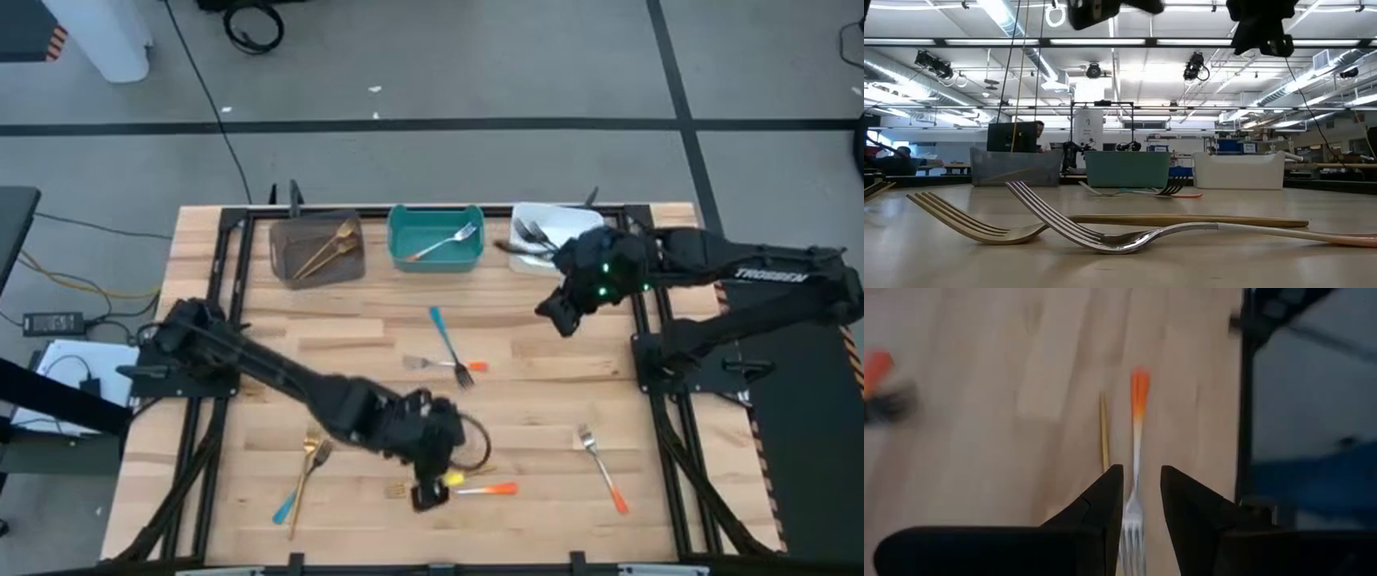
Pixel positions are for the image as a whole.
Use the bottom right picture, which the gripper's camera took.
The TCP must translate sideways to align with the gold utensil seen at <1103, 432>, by 3.0cm to the left.
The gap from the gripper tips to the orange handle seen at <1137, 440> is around 17.1cm.
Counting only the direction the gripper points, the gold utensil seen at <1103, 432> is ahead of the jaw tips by 15.9cm.
